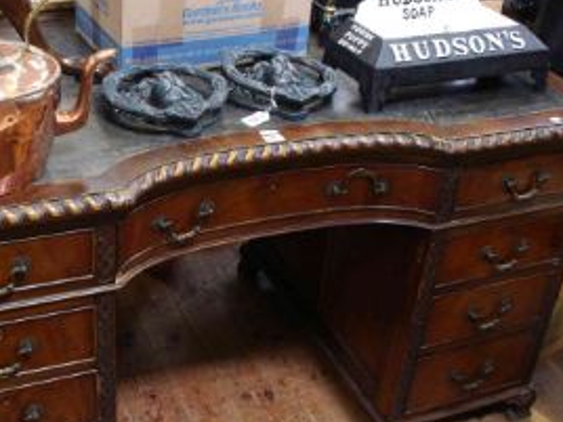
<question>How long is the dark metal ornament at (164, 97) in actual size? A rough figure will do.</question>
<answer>0.2 metres</answer>
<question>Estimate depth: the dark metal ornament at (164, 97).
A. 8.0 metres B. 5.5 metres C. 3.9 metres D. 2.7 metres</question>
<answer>D. 2.7 metres</answer>
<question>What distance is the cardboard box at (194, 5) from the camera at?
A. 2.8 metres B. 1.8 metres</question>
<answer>A. 2.8 metres</answer>
